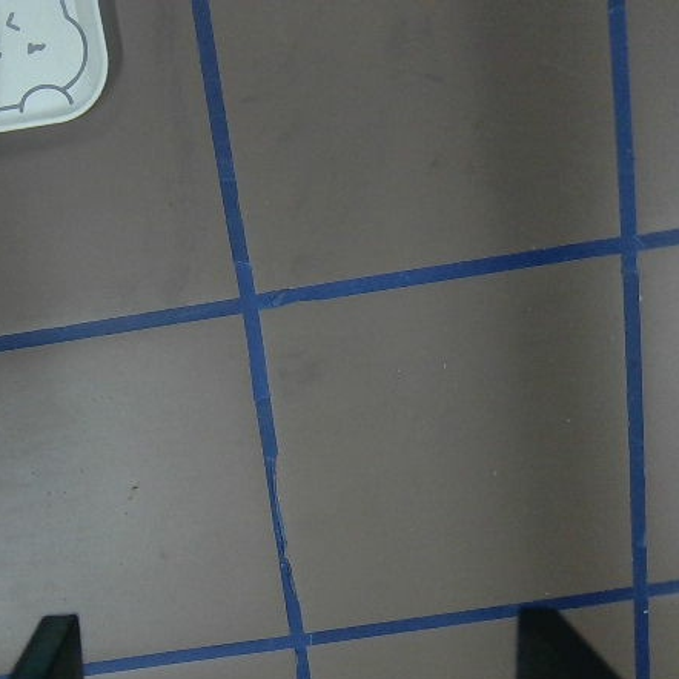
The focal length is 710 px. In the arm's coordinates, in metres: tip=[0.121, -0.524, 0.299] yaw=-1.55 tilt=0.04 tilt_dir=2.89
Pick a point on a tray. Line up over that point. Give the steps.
Tray: pixel (11, 65)
Going straight down, the gripper lands at: (266, 387)
Error right in the picture ≈ -0.145 m
Error up in the picture ≈ 0.196 m
Picture right, in the arm's axes = (cos(yaw), sin(yaw)) = (cos(-1.55), sin(-1.55)) = (0.021, -1.000)
Picture up, in the arm's axes = (-sin(yaw), cos(yaw)) = (1.000, 0.021)
Move = error right · picture right + error up · picture up = -0.145 · (0.021, -1.000) + 0.196 · (1.000, 0.021) = (0.193, 0.149) m
Target = tip + move = (0.121, -0.524) + (0.193, 0.149) = (0.314, -0.375) m
Length of the move = √(0.193² + 0.149²) = 0.244 m
Lined up before moving (within 0.02 m)? 0.244 ≥ 0.02, so no
